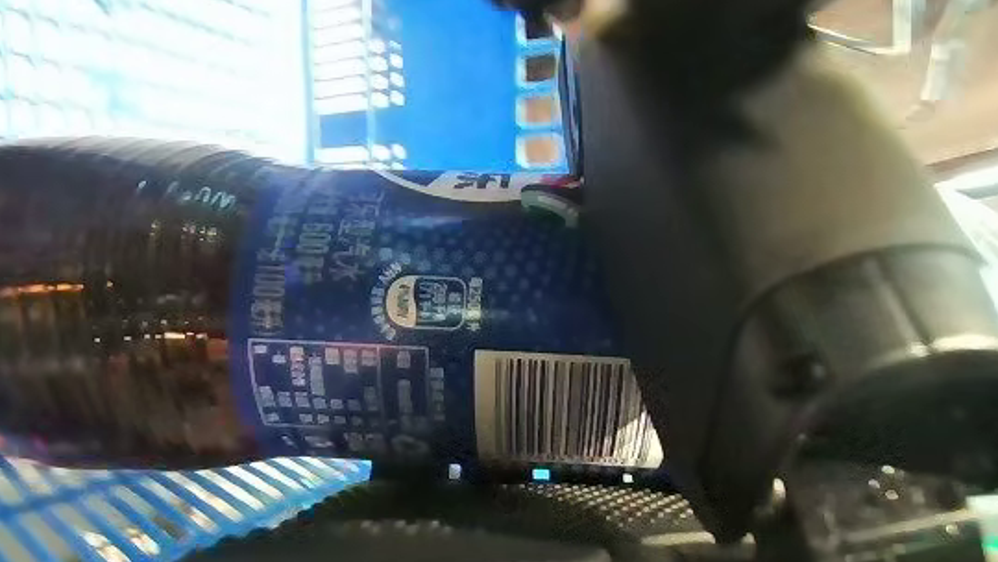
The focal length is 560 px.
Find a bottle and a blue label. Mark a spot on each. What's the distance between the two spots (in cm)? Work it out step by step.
Bottle: at (183, 304), depth ≈ 7.4 cm
Blue label: at (376, 281), depth ≈ 7.3 cm
Difference in the image plane ≈ 2.6 cm
Depth difference = 7.4 − 7.3 = 0.1 cm
Distance = √(difference in the image plane² + depth difference²) = √(2.6² + 0.1²) = 2.6 cm
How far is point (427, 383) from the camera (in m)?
0.074
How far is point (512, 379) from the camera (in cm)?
7.3
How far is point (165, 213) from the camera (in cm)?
7.6
